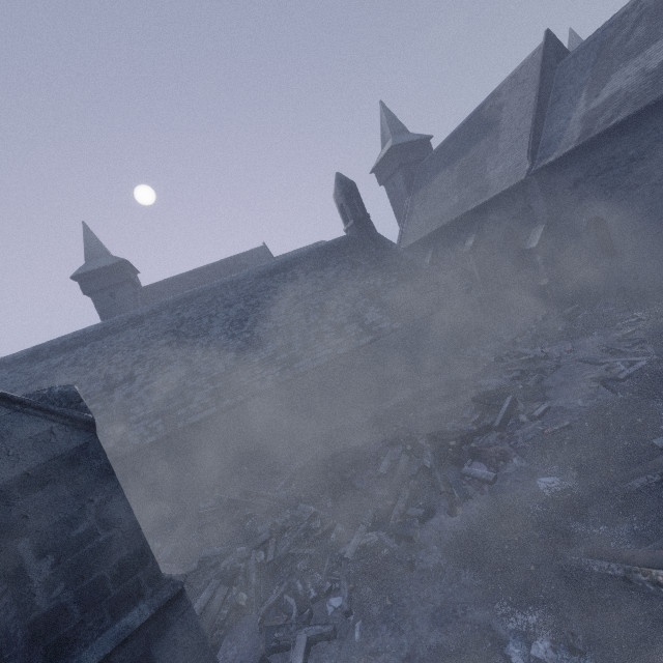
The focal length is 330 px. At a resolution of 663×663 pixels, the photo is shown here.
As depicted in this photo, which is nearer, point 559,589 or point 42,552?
point 42,552

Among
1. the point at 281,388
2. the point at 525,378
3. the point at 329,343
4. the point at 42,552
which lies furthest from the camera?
the point at 329,343

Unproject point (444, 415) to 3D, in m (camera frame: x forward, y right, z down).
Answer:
(10.86, 3.72, 2.77)

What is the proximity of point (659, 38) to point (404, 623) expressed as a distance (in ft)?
64.3

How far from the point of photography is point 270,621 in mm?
6047

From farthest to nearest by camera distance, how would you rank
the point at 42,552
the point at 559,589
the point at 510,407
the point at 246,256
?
the point at 246,256
the point at 510,407
the point at 559,589
the point at 42,552

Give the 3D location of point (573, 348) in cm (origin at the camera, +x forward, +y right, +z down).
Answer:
(1259, 919, 65)

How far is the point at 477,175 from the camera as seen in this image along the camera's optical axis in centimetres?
1995

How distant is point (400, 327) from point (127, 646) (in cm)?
1367

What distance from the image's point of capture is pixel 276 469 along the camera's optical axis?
12008mm

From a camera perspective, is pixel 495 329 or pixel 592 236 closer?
pixel 592 236

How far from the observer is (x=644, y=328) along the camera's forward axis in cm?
1140

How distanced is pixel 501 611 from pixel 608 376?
7.64 m

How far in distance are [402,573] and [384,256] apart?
17036mm

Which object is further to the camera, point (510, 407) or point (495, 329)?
point (495, 329)

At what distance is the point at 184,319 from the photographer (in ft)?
58.9

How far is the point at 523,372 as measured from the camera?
11555 millimetres

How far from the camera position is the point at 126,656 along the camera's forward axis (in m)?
4.03

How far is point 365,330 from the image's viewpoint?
1605cm

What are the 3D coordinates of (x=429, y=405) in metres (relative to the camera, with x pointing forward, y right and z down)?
(11.67, 3.45, 2.61)

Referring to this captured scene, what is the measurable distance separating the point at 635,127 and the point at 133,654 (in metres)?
19.7

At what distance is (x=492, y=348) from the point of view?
15125 mm

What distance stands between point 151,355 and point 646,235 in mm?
22131
